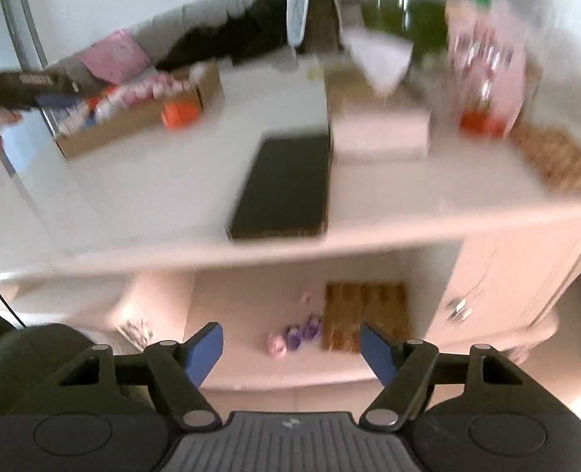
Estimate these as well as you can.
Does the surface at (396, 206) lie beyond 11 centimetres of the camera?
Yes
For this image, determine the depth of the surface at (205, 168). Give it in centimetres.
32.7 centimetres
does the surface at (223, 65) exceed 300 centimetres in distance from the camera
No
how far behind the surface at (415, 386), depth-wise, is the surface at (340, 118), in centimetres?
19.0 centimetres
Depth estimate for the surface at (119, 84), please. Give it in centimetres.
140.1 centimetres
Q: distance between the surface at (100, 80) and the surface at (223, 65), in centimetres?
84.6 centimetres
